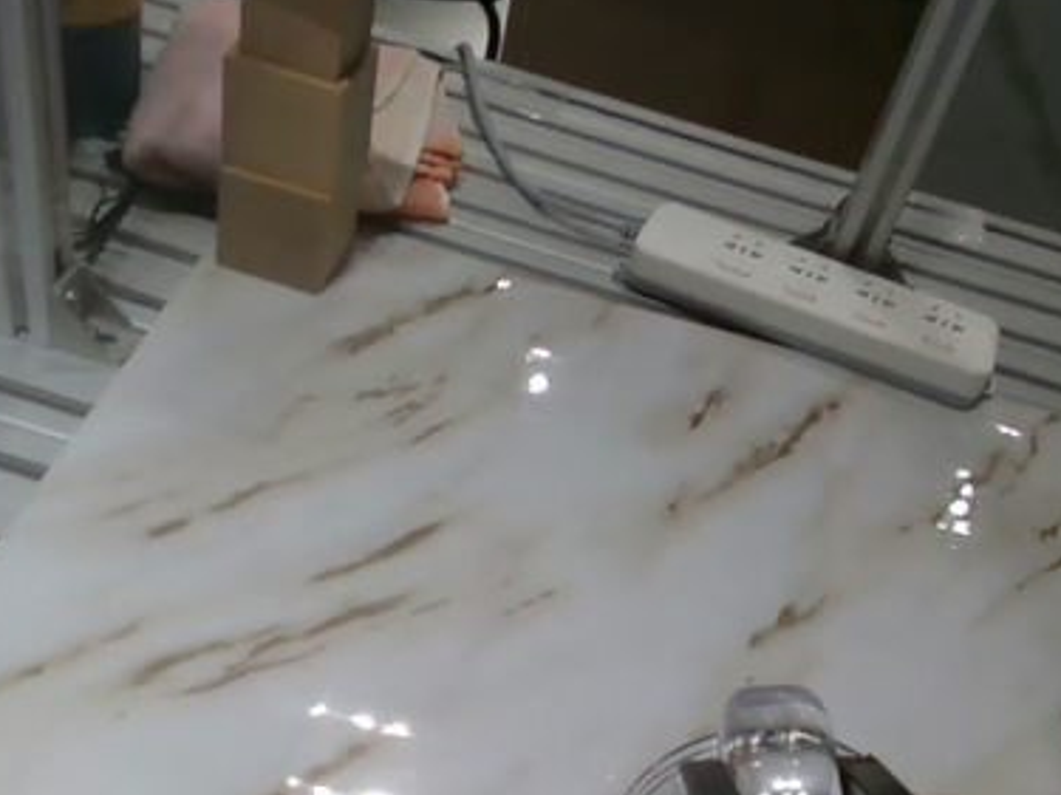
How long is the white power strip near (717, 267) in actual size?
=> About 21.9 centimeters
